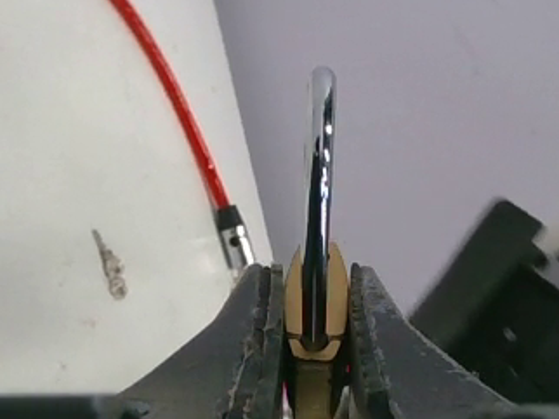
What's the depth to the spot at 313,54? 33.6 inches
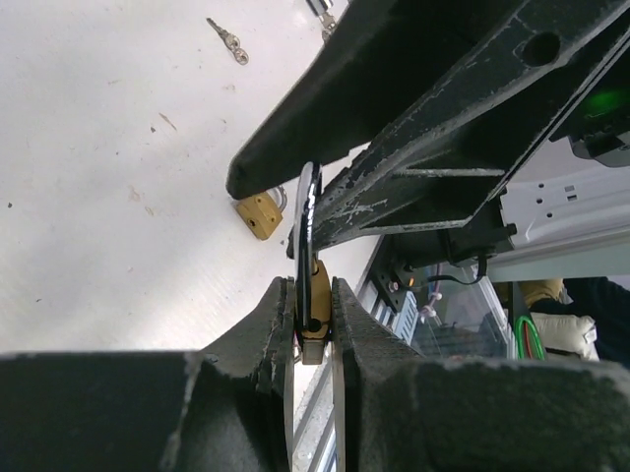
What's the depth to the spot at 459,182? 5.6 inches
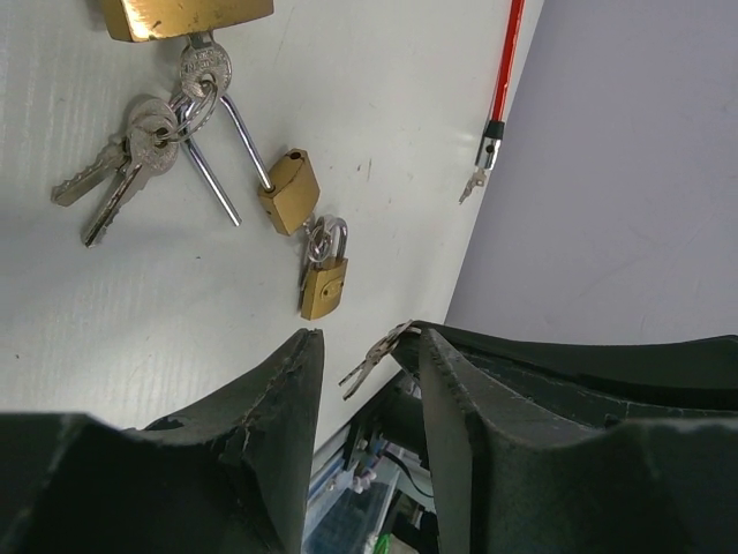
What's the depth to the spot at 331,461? 17.5 inches
